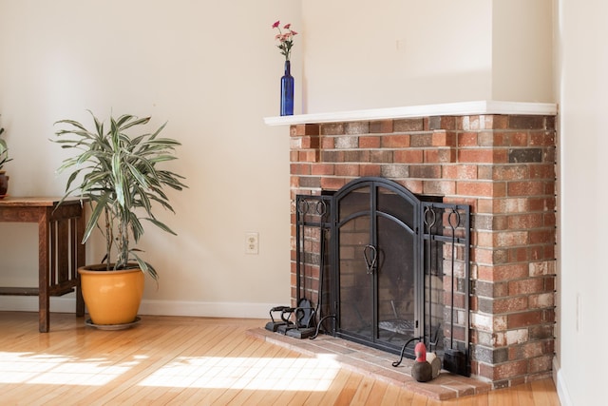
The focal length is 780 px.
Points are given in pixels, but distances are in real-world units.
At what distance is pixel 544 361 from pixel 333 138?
1480mm

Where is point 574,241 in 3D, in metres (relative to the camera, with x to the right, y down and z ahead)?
(0.96, 0.13, 2.77)

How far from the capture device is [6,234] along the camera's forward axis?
493 centimetres

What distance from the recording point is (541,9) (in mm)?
3352

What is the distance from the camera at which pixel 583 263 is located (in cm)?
251

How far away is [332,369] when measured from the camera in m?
3.54

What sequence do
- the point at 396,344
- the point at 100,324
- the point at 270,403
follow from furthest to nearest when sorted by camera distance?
1. the point at 100,324
2. the point at 396,344
3. the point at 270,403

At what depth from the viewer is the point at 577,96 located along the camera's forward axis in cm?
266

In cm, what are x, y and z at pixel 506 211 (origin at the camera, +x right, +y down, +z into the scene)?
(84, 4, 323)

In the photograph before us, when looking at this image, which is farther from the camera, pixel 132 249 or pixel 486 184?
pixel 132 249

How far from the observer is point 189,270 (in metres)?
4.76

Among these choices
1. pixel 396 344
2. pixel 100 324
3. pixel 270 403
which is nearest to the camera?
pixel 270 403

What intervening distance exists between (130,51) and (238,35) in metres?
0.68

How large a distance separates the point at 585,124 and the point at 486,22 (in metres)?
0.93

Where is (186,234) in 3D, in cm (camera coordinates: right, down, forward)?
(-71, 19, 475)

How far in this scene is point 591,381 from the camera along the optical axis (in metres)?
2.32

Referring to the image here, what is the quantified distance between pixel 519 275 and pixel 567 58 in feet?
3.03

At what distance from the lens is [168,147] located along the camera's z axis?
14.6 feet

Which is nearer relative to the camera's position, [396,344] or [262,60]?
[396,344]

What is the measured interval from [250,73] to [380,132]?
1.21 meters

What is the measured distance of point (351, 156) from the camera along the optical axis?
3889 mm

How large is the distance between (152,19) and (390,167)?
1.92 m

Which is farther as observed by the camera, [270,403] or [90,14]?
[90,14]
